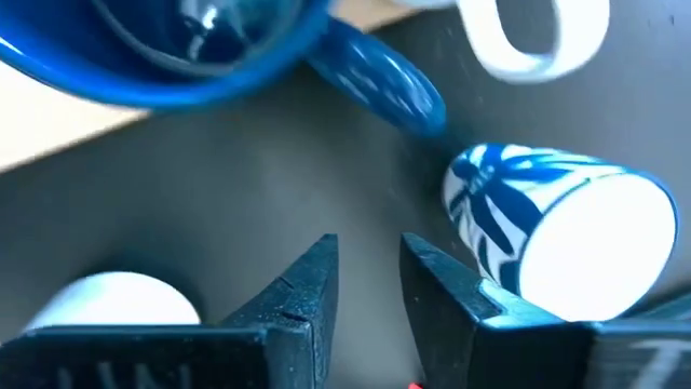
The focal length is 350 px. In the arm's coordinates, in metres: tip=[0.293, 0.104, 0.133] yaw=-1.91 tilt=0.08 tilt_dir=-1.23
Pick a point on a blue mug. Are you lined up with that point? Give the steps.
Blue mug: pixel (104, 77)
Where the gripper would land: (345, 159)
Offset right in the image: about -0.071 m
Offset up in the image: about 0.052 m
Image right, in the arm's axes = (cos(yaw), sin(yaw)) = (cos(-1.91), sin(-1.91)) = (-0.333, -0.943)
Image up, in the arm's axes = (-sin(yaw), cos(yaw)) = (0.943, -0.333)
Move = offset right * image right + offset up * image up = -0.071 * (-0.333, -0.943) + 0.052 * (0.943, -0.333) = (0.073, 0.050) m
Goal = tip + move = (0.293, 0.104) + (0.073, 0.050) = (0.366, 0.154) m
Distance to move = sqrt(0.073^2 + 0.050^2) = 0.088 m
Lined up (within 0.02 m)? 0.088 >= 0.02, so no
